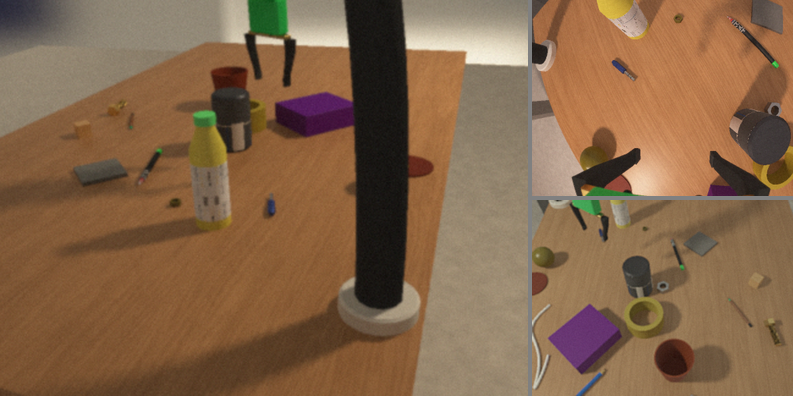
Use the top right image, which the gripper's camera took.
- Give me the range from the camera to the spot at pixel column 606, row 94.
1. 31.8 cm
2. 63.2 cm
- 1
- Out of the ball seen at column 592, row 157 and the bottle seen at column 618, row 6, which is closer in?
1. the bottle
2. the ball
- 1
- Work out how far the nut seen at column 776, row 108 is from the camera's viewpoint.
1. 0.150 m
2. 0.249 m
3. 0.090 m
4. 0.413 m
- 2
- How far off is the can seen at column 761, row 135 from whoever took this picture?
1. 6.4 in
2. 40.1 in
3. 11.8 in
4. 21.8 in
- 1
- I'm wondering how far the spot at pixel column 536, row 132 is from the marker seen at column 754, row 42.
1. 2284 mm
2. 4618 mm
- 1
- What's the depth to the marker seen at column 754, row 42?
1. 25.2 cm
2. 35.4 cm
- 1
